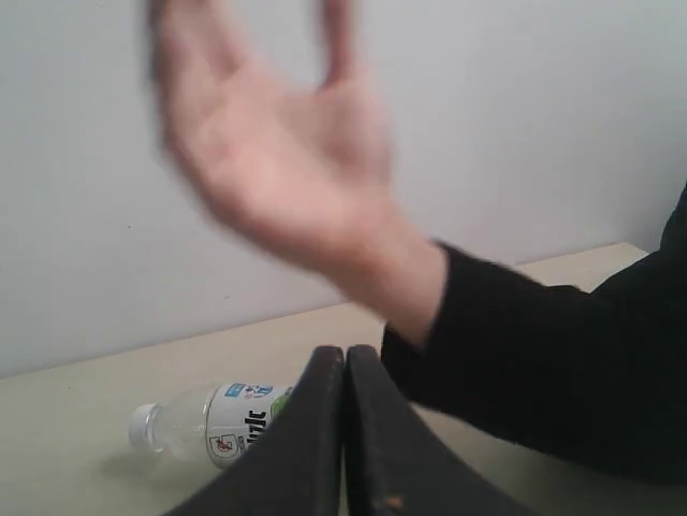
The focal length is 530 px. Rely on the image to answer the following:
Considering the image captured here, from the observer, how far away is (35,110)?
57.3cm

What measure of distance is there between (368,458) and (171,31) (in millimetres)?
147

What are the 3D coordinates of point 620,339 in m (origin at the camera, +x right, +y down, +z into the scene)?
(0.143, 0.052, 0.273)

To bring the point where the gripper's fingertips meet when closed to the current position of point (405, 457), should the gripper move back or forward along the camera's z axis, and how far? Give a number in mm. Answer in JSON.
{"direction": "back", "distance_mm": 46}

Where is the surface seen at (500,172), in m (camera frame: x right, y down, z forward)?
(0.200, -0.081, 0.667)

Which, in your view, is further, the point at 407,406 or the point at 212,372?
the point at 212,372

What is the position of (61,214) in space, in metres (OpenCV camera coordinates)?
(-0.329, -0.026, 0.626)

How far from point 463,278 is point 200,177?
0.439 ft

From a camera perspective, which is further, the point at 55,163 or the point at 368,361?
the point at 55,163

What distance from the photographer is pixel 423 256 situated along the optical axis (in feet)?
0.797

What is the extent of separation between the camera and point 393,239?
22.9 centimetres

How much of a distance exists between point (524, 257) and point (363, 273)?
557 mm

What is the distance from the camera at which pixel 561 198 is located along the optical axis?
0.694 m

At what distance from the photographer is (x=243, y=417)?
1.348ft

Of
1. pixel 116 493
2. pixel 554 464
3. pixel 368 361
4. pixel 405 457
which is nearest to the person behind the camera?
pixel 405 457

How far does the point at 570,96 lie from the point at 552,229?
0.578ft

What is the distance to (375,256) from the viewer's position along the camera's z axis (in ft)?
0.730

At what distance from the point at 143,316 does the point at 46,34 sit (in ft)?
1.141

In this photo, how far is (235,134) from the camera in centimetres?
18.7

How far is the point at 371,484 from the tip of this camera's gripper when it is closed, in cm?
5.2

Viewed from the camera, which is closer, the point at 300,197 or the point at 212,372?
the point at 300,197

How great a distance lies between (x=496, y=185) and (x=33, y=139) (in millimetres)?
543

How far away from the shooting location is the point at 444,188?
668 mm

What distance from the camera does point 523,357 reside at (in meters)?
0.257

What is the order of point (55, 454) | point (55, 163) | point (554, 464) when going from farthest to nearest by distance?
point (55, 163)
point (55, 454)
point (554, 464)

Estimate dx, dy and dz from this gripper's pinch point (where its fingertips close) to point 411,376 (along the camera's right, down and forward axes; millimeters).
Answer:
(33, 35, 140)

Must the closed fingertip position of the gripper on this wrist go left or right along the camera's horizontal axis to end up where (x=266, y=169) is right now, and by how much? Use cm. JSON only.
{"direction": "left", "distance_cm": 2.9}
